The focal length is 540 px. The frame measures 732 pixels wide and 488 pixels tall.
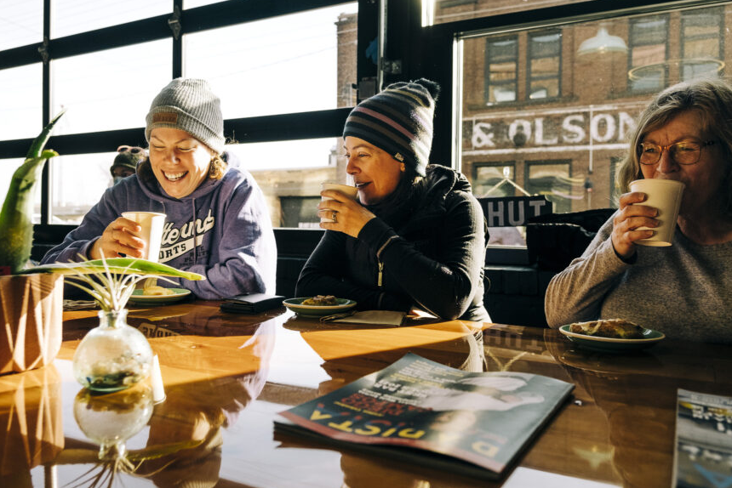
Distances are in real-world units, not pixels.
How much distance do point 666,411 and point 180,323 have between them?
99 centimetres

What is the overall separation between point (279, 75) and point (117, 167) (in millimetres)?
1096

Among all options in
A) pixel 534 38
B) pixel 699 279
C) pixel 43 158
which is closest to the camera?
pixel 43 158

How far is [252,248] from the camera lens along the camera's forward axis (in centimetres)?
182

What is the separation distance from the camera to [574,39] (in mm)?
3846

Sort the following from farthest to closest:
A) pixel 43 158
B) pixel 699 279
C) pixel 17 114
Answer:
pixel 17 114 > pixel 699 279 > pixel 43 158

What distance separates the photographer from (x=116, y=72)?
3.83m

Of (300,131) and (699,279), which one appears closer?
(699,279)

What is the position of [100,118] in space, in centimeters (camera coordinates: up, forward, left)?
(89, 384, 188)

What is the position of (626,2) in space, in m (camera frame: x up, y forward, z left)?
(1.02, 2.23, -1.11)

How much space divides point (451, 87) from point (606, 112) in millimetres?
1365

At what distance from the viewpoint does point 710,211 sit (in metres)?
1.33

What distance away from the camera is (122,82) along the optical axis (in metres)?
3.80

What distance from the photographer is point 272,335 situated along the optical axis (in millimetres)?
1141

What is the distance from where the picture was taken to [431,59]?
2669 mm

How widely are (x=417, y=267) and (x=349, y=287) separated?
273 millimetres

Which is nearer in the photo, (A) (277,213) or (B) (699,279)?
(B) (699,279)

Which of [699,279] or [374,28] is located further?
[374,28]

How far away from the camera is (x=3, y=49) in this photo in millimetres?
4176

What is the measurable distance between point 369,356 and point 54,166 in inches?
162

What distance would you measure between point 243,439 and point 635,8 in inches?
93.4

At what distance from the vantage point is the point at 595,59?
13.0 feet

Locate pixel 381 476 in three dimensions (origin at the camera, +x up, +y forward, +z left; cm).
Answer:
(-22, 51, -2)
